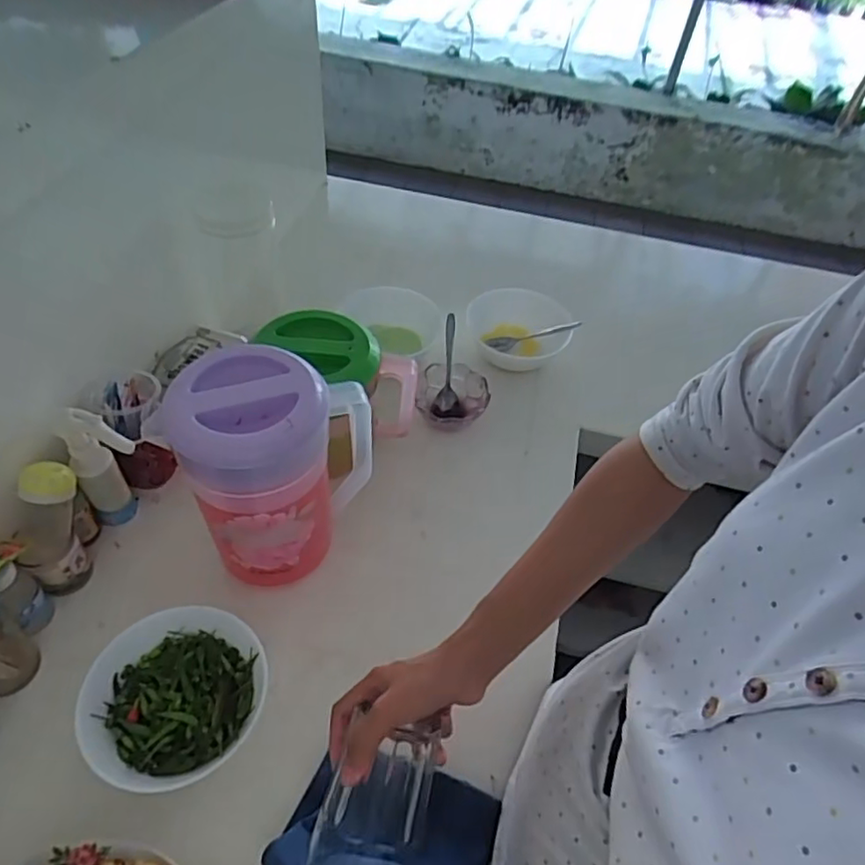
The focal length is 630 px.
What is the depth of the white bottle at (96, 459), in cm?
61.6
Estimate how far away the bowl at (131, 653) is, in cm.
53.7
